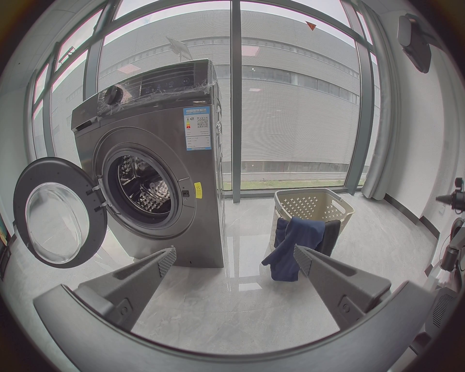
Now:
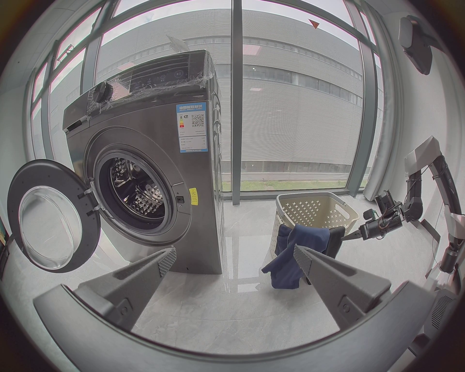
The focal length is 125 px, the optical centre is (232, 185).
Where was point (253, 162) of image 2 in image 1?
[253, 162]
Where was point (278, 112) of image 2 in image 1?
[276, 112]
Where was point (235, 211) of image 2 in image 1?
[236, 208]
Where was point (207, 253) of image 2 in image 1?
[209, 246]
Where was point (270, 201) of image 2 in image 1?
[270, 199]
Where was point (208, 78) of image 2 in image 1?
[211, 85]
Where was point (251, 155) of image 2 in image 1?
[251, 155]
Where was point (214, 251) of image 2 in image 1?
[216, 243]
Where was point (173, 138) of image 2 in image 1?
[180, 137]
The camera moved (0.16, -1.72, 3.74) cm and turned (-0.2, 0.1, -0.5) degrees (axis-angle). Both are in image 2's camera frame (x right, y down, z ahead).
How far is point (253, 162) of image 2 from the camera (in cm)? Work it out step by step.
In image 1: (253, 162)
Lens distortion: small
With the camera's turn undone = (253, 162) rotated by (0.2, -0.1, 0.5) degrees = (253, 162)
Parallax in x = 253 - 253 = 0 px, too small to triangulate
Depth ~ 113.0 cm
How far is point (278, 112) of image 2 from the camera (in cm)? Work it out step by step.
In image 1: (276, 112)
Lens distortion: too large to triangulate
Depth ~ 93.8 cm
